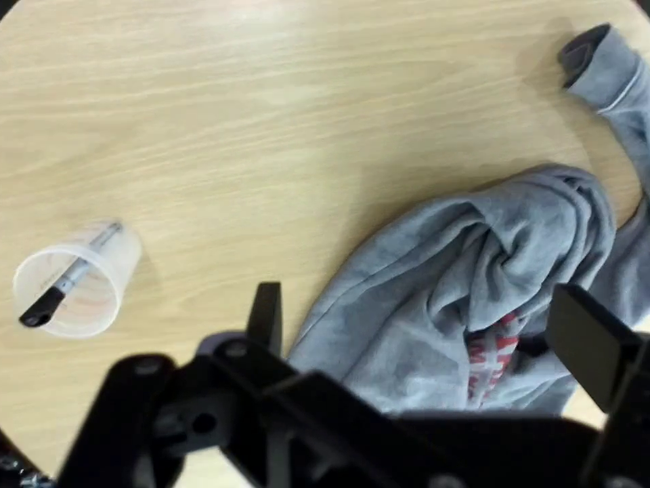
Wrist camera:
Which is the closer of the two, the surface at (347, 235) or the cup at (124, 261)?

the cup at (124, 261)

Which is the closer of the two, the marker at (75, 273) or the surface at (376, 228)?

the marker at (75, 273)

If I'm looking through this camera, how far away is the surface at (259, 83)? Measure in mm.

487 mm

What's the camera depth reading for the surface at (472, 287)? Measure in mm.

535 mm

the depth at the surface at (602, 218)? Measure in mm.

527 mm

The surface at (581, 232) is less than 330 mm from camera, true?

no

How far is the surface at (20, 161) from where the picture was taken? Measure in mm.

508 mm

